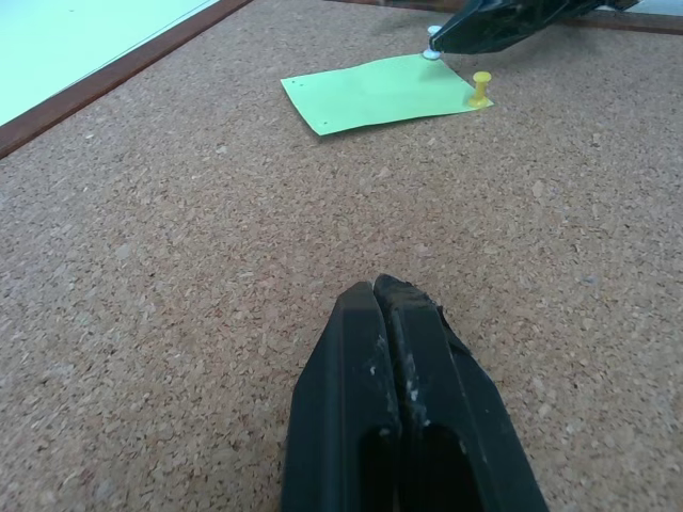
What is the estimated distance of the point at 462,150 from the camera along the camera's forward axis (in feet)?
0.491

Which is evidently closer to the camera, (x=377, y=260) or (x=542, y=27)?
(x=377, y=260)

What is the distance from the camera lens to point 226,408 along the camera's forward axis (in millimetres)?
92

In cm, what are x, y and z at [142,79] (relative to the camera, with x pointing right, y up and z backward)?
(-9.4, 8.5, -19.7)

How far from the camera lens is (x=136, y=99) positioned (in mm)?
185

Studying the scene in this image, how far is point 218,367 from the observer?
99mm

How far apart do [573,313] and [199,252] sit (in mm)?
102

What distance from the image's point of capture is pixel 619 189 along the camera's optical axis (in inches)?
5.26

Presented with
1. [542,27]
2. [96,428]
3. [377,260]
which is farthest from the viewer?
[542,27]

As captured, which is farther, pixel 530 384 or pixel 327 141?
pixel 327 141

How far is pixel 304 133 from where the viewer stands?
0.161m

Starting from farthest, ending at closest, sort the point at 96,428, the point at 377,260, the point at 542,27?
the point at 542,27
the point at 377,260
the point at 96,428

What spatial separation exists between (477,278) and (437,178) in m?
0.043

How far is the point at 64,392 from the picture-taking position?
96 mm

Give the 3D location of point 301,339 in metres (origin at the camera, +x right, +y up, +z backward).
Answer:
(-0.010, -0.020, -0.102)

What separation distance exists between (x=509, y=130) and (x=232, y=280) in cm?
11.5

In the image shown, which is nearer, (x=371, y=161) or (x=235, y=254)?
(x=235, y=254)

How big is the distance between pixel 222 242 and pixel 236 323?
3.0 cm

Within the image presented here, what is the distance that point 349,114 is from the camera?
16.7 centimetres

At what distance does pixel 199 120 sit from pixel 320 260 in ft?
0.307

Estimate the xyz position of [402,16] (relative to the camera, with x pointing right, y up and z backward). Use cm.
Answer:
(3.5, 13.7, -23.5)

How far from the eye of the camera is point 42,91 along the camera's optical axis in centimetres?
20.7

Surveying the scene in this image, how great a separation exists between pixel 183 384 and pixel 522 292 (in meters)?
0.086
